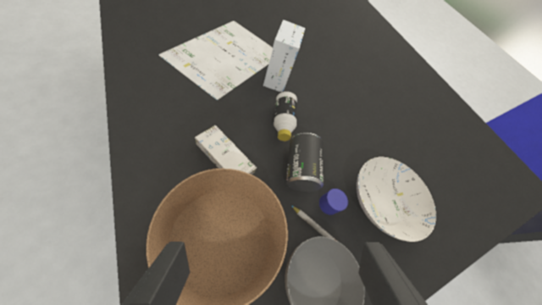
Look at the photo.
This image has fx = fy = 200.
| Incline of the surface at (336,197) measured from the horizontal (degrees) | 0 degrees |
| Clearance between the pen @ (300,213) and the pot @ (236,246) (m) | 0.059 metres |
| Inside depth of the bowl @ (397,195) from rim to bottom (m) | 0.045 metres |
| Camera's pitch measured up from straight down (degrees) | 32 degrees |
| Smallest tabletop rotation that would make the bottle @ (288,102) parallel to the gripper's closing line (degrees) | 85 degrees |
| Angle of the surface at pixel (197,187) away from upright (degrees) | 3 degrees |
